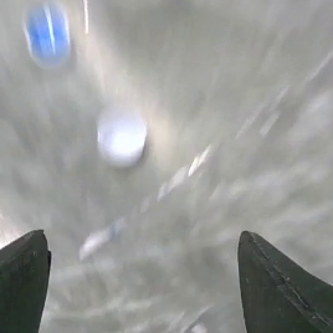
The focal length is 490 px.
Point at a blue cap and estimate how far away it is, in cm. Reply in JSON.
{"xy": [47, 32], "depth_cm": 31.5}
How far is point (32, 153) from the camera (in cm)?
32.1
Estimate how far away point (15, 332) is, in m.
0.12
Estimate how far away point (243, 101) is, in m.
0.33
